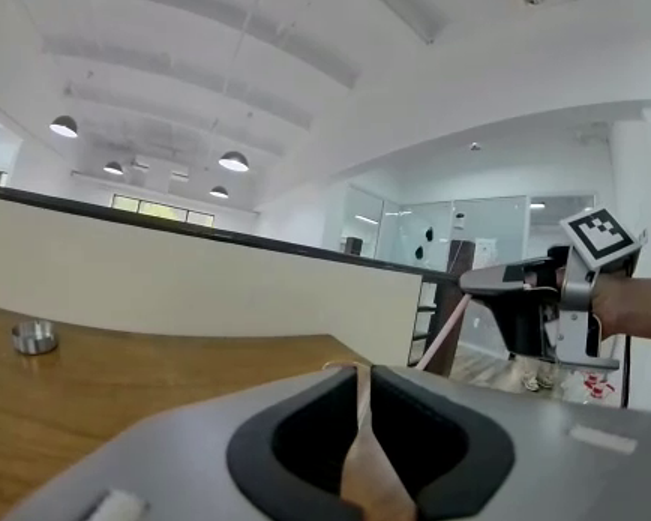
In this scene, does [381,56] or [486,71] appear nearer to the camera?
[486,71]

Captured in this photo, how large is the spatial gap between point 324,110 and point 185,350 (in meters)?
4.32

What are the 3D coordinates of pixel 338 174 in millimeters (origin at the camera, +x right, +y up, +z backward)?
(163, 1249, -3187)

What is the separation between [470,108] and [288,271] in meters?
2.01

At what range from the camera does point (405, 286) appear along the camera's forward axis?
0.99 metres

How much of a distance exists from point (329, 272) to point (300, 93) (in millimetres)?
3850

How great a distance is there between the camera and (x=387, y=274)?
927mm

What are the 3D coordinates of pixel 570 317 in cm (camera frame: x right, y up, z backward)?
(20.6, -5.1, -12.3)

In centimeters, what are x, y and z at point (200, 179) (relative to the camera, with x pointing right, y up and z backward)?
(-317.5, 198.8, -531.1)

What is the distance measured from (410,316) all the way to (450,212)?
3253 millimetres

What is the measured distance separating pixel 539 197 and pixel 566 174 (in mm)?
513

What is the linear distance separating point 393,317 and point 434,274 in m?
0.47

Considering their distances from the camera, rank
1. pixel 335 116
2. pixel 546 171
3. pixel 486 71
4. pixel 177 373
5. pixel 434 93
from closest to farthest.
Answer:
1. pixel 177 373
2. pixel 486 71
3. pixel 434 93
4. pixel 546 171
5. pixel 335 116

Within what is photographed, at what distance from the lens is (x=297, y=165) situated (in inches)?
169.44

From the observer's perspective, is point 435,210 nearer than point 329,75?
No

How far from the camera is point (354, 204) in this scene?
4159mm

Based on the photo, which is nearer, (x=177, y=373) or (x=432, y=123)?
(x=177, y=373)

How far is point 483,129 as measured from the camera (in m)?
1.41

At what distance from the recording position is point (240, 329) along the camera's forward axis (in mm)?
637

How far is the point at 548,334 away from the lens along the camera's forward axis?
0.14 m

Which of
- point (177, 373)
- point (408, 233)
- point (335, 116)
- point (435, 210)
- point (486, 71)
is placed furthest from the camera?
point (408, 233)

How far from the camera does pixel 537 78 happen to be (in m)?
0.94

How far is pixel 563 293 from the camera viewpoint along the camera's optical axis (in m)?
0.13
